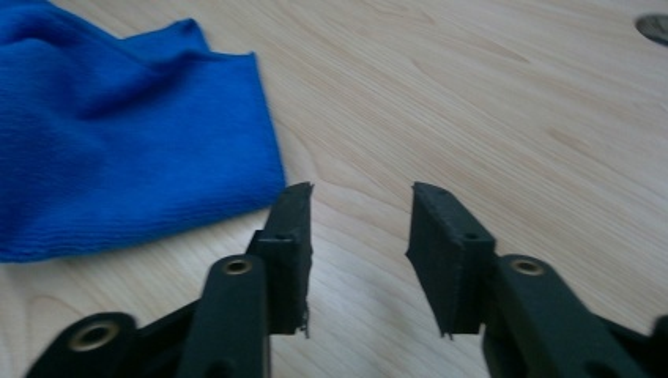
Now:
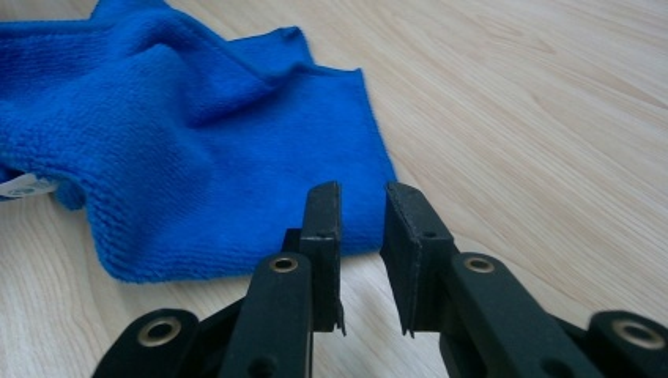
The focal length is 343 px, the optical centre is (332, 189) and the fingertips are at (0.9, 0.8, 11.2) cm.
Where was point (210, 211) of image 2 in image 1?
[100, 193]
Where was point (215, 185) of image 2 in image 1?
[105, 168]
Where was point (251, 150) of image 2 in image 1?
[141, 133]
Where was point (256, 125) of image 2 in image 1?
[146, 110]
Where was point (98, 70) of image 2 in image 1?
out of view
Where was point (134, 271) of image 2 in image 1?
[11, 250]
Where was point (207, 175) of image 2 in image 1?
[97, 160]
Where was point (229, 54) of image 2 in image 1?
[112, 45]
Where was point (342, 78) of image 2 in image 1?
[235, 61]
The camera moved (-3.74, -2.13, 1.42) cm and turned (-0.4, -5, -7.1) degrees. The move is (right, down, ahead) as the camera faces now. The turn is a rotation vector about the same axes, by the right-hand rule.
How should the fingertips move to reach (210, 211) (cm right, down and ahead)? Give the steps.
Same point in image 1: (100, 193)
Lens distortion: small
Without the rotation = (100, 193) rotated by (0.4, 5, 7.1) degrees = (143, 165)
Parallax in x = 143 − 210 = -67 px
Pixels from centre = 143 − 332 = -189 px
Depth = (focal length × move right − pixels from centre × move ahead) ÷ parallax = (343 × (-3.74) − (-189) × 1.42) ÷ (-67) = (-1282.82 − (-268.38)) ÷ (-67) = -1014.44 ÷ (-67) = 15.1 cm
Right of the camera = (x − centre x) × depth ÷ focal length = (210 − 332) × 15.1 ÷ 343 = -5.4 cm
Down from the camera = (y − centre y) × depth ÷ focal length = (211 − 189) × 15.1 ÷ 343 = 1.0 cm
From the fingertips = (right, down, depth) − fingertips = (-5.4, 1.0, 15.1) − (0.9, 0.8, 11.2) = (-6.3, 0.2, 3.9) cm
Would closing now pinch that exact spot? no
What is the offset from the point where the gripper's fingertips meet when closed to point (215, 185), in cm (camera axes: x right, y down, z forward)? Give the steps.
Same point in image 1: (105, 168)
Lens distortion: small
Without the rotation = (105, 168) rotated by (0.4, 5, 7.1) degrees = (150, 142)
Parallax in x = 150 − 215 = -65 px
Pixels from centre = 150 − 332 = -182 px
Depth = (focal length × move right − pixels from centre × move ahead) ÷ parallax = (343 × (-3.74) − (-182) × 1.42) ÷ (-65) = (-1282.82 − (-258.44)) ÷ (-65) = -1024.38 ÷ (-65) = 15.8 cm
Right of the camera = (x − centre x) × depth ÷ focal length = (215 − 332) × 15.8 ÷ 343 = -5.4 cm
Down from the camera = (y − centre y) × depth ÷ focal length = (185 − 189) × 15.8 ÷ 343 = -0.2 cm
From the fingertips = (right, down, depth) − fingertips = (-5.4, -0.2, 15.8) − (0.9, 0.8, 11.2) = (-6.3, -1.0, 4.6) cm
Would closing now pinch that exact spot? no
